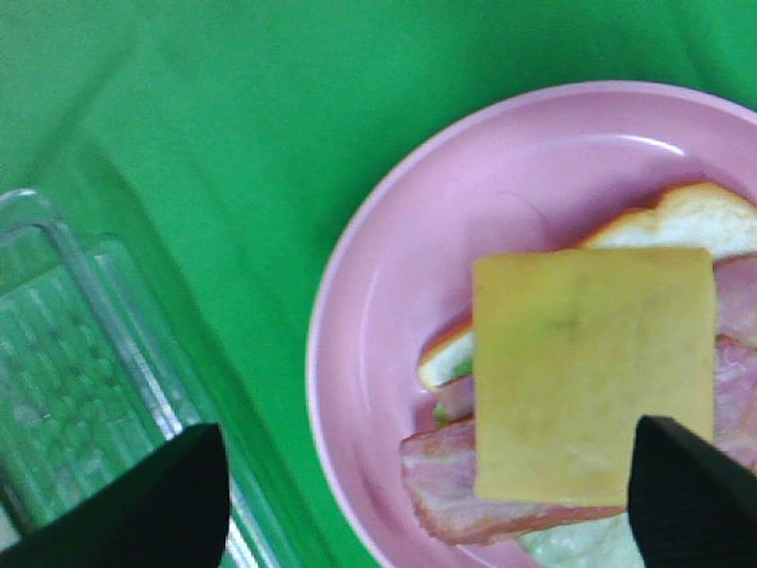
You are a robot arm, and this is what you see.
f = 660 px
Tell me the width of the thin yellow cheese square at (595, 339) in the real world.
About 7.8 centimeters, judging by the image.
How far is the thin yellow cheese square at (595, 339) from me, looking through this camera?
About 22.3 centimeters.
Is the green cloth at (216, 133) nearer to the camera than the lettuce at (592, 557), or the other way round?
I'd say the lettuce.
